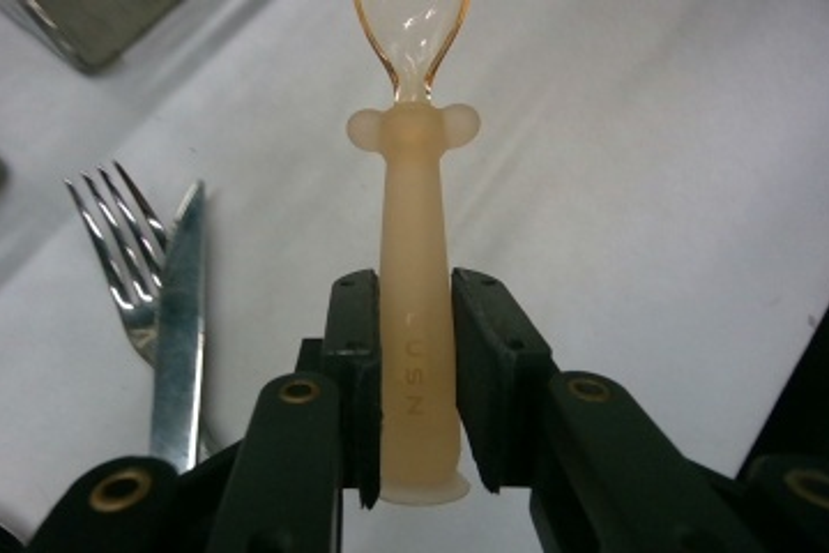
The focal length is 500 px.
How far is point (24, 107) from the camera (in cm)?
17.9
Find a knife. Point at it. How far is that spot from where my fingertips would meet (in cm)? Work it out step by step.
Where the fingertips would meet: at (415, 310), depth ≈ 11.4 cm
Knife: at (173, 432), depth ≈ 14.3 cm
Forward = object depth - fingertip depth = 14.3 - 11.4 = 2.9 cm
Right of the fingertips ≈ -6.7 cm
Down from the fingertips ≈ 3.7 cm
Total distance = √(forward² + right² + down²) = √(2.9² + (-6.7)² + 3.7²) = 8.2 cm
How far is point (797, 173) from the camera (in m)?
0.173
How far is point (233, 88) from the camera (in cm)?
18.1
